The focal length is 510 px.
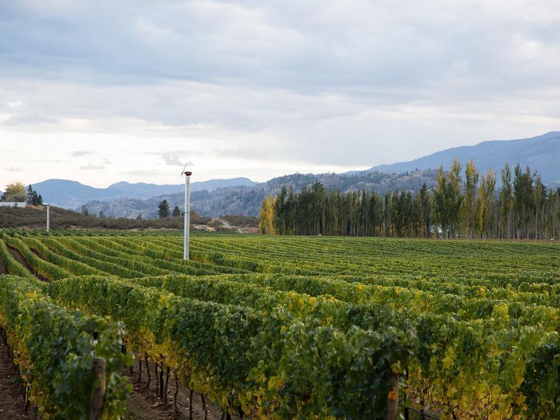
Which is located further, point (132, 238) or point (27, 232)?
point (27, 232)

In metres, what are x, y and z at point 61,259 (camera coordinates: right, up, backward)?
(-17.61, -4.00, -41.41)

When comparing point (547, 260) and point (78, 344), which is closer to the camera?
point (78, 344)

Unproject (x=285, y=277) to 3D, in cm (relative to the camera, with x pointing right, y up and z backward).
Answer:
(22, -281, -2142)

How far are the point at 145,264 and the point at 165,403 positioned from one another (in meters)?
23.1

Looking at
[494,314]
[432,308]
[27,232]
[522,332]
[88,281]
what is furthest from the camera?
[27,232]

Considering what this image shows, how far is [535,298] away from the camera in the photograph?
16.3m

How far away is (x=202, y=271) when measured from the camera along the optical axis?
30899mm

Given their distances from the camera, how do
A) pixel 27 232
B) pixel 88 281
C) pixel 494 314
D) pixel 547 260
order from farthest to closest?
pixel 27 232
pixel 547 260
pixel 88 281
pixel 494 314

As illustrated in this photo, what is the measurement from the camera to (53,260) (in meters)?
45.2

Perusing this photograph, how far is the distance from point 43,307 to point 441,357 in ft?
26.1

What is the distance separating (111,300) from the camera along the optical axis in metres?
17.1

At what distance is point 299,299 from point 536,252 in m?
49.2

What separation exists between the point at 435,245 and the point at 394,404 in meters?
60.6

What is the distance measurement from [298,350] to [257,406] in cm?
245

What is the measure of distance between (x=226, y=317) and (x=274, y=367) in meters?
1.74

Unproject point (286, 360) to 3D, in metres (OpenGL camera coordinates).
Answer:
(0.11, -2.44, -8.33)

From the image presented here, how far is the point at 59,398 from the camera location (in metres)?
7.60

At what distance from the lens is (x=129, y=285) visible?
1696cm

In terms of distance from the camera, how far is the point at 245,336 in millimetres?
10110

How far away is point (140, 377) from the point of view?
1467 centimetres

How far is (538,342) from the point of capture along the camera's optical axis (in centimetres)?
859
